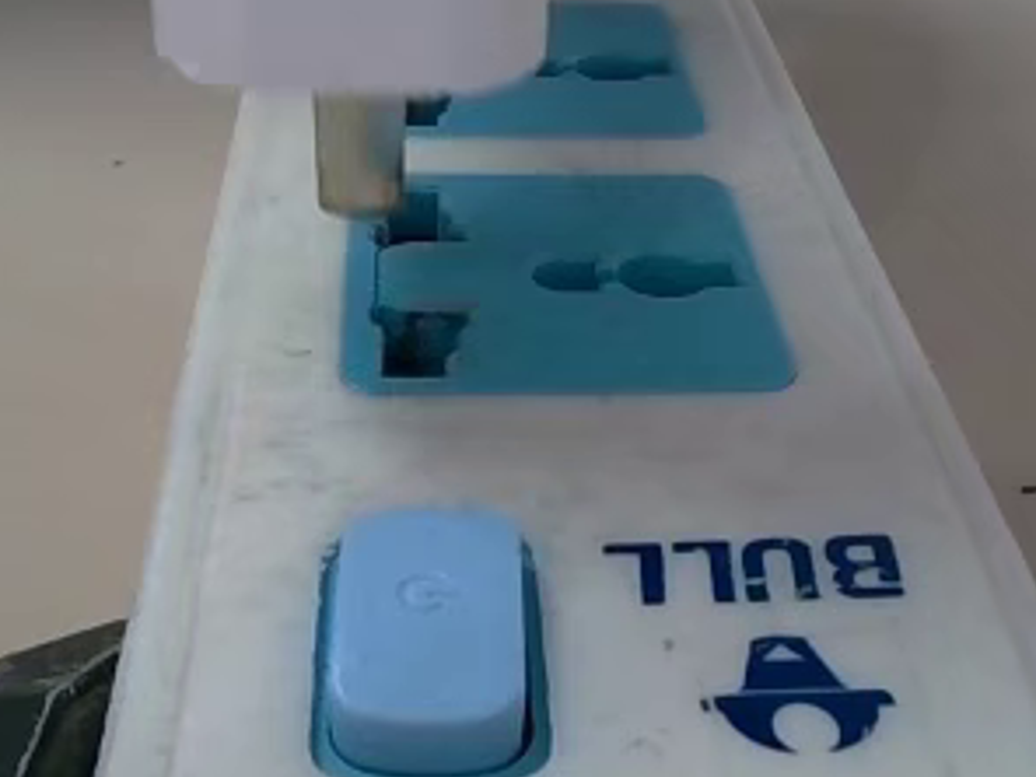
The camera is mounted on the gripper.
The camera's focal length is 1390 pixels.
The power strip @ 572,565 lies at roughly 78 mm from the camera.
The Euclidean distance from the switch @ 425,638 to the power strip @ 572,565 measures 11 mm.
